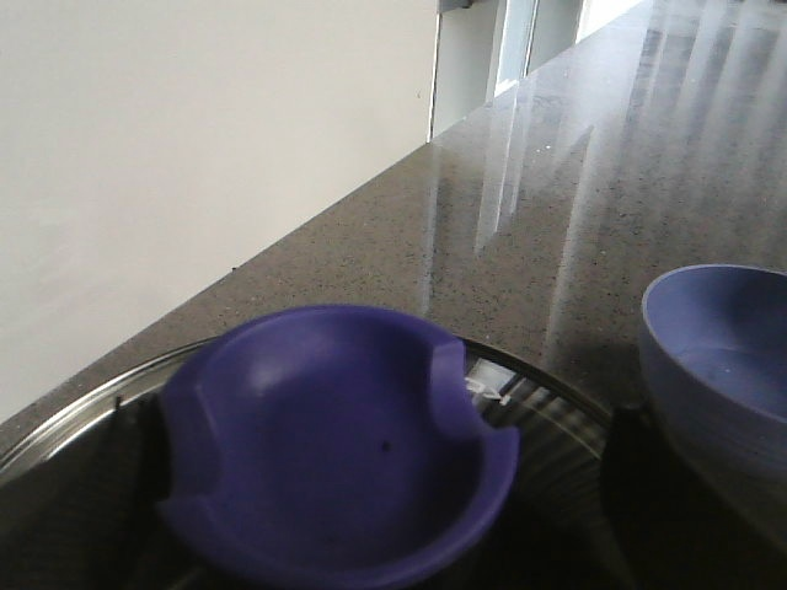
The light blue bowl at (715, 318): left or right of the hand?
Answer:
Aligning the TCP with the light blue bowl requires a shift to the right.
Depth estimate for the light blue bowl, please. Answer in meters.
Answer:
Along the camera's viewing axis, the light blue bowl is 0.402 m out.
